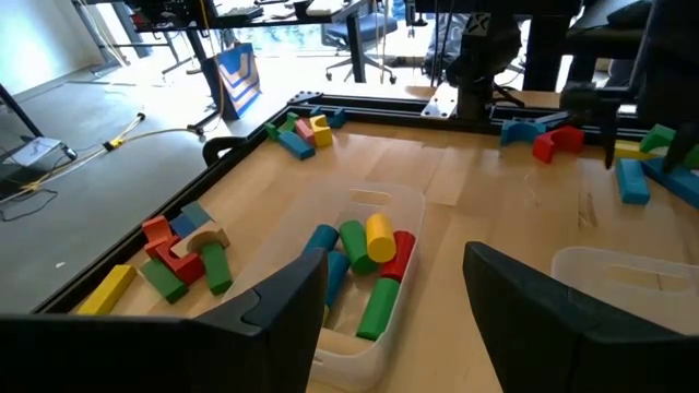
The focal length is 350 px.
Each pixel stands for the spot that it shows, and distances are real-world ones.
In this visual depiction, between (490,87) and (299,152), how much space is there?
12.98 inches

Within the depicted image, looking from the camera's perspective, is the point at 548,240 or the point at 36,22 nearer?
the point at 548,240

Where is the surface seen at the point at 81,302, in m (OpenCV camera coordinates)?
(-0.329, 0.125, 0.424)

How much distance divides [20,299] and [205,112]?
6.367 ft

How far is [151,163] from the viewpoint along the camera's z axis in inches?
102.06

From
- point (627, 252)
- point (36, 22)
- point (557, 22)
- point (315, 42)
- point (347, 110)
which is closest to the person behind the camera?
point (627, 252)

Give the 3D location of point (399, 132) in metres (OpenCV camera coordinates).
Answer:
(0.083, -0.120, 0.631)

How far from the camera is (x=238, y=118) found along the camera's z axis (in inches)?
116.96

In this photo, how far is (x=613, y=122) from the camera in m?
0.387

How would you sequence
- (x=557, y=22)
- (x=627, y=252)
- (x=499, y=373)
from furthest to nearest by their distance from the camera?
(x=557, y=22) → (x=627, y=252) → (x=499, y=373)

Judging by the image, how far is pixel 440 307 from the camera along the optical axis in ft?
1.160

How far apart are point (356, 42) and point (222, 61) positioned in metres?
1.170

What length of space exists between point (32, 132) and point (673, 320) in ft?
12.750

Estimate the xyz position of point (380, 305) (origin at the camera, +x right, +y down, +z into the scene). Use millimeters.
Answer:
(26, 97, 326)

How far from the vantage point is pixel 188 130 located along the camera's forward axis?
9.584ft

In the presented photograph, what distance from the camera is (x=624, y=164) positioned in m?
0.457

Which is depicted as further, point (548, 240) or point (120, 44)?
point (120, 44)

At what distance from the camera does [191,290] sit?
0.415m

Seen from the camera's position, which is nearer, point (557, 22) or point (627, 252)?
point (627, 252)

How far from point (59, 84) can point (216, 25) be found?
3504 millimetres

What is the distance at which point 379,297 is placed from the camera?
333 millimetres

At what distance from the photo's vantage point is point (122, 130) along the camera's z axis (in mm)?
3119

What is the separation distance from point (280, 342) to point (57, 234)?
8.728 feet
